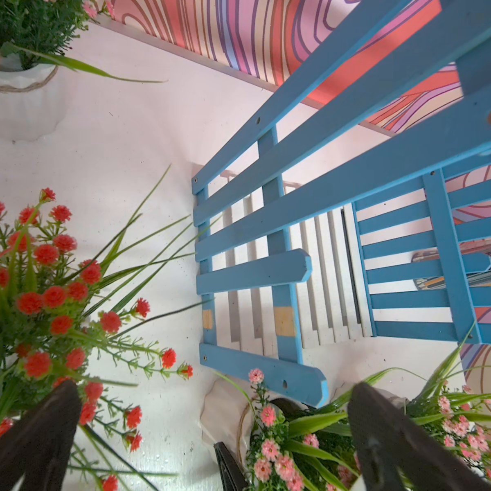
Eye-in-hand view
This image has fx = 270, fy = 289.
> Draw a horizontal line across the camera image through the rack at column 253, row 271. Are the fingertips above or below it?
below
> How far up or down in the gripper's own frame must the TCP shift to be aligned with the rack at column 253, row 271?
down: 0.033 m
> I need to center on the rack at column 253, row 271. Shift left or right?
right
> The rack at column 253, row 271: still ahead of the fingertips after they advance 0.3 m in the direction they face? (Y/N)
N
